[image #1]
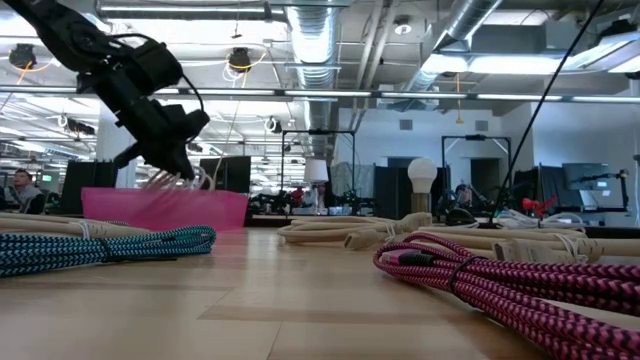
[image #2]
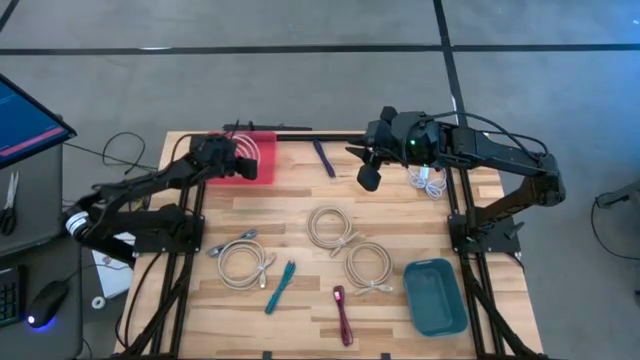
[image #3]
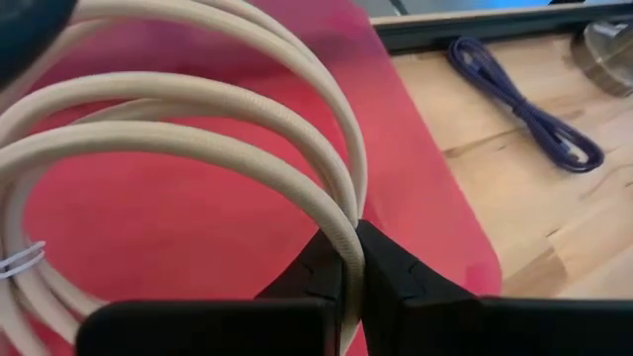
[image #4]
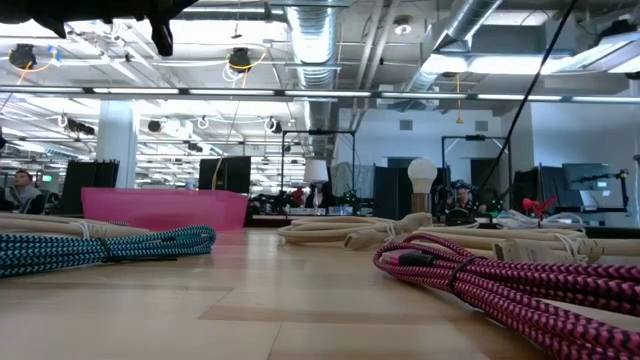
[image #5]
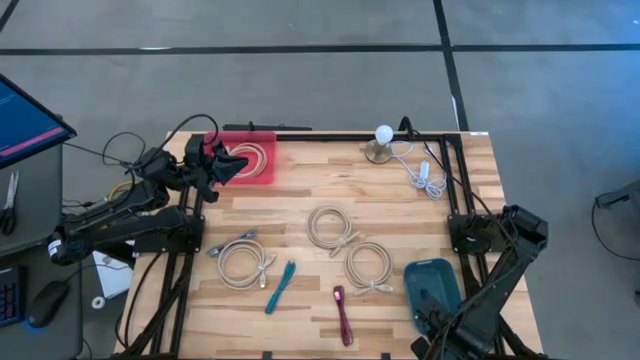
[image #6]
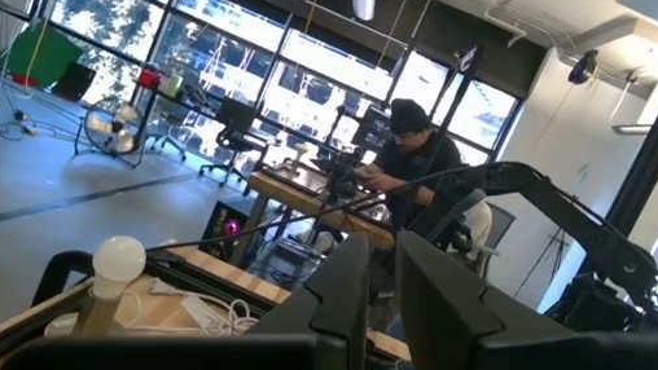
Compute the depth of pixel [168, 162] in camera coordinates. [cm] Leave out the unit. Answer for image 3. 19.3
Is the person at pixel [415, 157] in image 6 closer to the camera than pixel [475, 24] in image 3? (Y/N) N.
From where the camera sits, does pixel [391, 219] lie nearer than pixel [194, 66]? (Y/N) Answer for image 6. Y.
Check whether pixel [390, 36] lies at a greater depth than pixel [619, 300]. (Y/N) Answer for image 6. Y.
